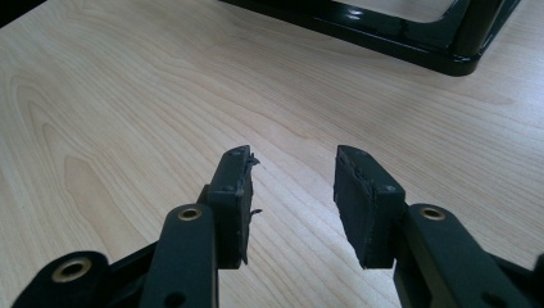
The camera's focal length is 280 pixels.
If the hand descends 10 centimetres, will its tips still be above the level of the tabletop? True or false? false
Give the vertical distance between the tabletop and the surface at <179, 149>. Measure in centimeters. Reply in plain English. It's 0.0 centimetres up.
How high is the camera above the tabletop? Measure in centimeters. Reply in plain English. The camera is at 15.6 centimetres.
